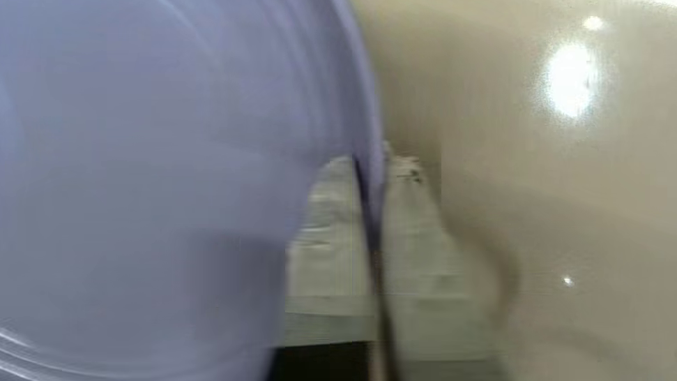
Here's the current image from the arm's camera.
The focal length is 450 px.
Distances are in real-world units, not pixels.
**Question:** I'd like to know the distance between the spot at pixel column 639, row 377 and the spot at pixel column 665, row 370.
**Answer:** Just about 0.9 cm.

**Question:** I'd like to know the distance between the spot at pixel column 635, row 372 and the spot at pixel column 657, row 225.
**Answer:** Just about 6.3 cm.

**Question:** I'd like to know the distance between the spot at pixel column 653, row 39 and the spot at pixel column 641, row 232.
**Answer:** Just about 6.0 cm.

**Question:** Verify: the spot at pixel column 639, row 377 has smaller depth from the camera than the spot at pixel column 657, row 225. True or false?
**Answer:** False.

